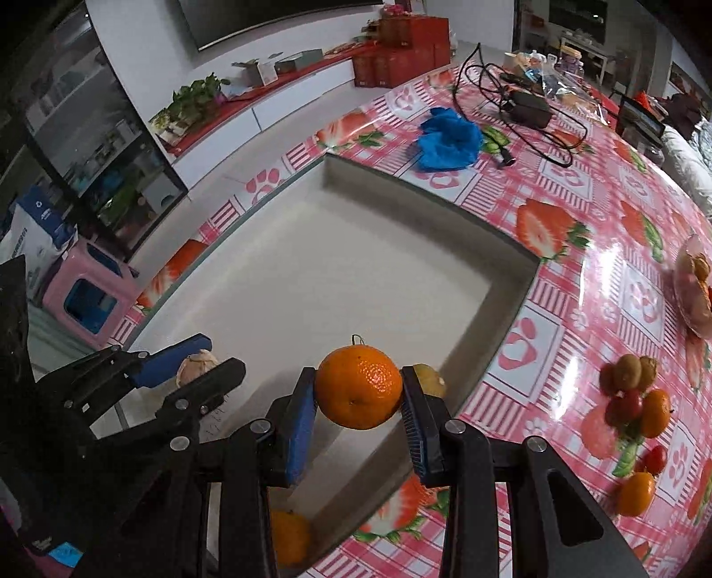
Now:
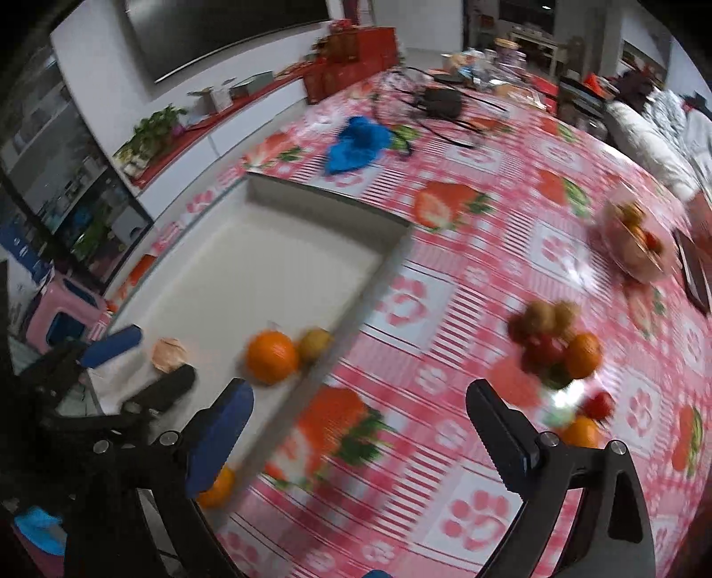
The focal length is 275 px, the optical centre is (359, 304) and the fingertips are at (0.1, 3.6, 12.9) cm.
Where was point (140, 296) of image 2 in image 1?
[182, 291]
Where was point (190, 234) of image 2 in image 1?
[252, 219]
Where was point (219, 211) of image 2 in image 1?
[289, 195]
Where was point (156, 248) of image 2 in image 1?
[206, 232]
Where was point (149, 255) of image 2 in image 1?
[196, 241]
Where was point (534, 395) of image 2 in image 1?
[611, 448]
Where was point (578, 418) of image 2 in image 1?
[640, 470]
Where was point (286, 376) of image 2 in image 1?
[385, 418]
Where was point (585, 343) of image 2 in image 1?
[662, 404]
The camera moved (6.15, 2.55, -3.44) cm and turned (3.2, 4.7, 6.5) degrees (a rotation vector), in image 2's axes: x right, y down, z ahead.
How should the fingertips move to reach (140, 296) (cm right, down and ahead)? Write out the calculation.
Same point in image 1: (182, 291)
Lens distortion: too large to triangulate
Depth ≈ 21.4 cm
Right of the camera ≈ -22.2 cm
Down from the camera ≈ -0.7 cm
From the fingertips = (right, down, depth) − fingertips = (-22.2, -0.7, 21.4) − (0.1, 3.6, 12.9) = (-22.3, -4.3, 8.5) cm
If I closed now, would that point be between the fingertips? no
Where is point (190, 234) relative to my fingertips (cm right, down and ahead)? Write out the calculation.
Same point in image 1: (252, 219)
Lens distortion: too large to triangulate
Depth ≈ 24.3 cm
Right of the camera ≈ -17.7 cm
Down from the camera ≈ -7.3 cm
From the fingertips = (right, down, depth) − fingertips = (-17.7, -7.3, 24.3) − (0.1, 3.6, 12.9) = (-17.8, -10.9, 11.4) cm
If I closed now, would that point be between the fingertips? no
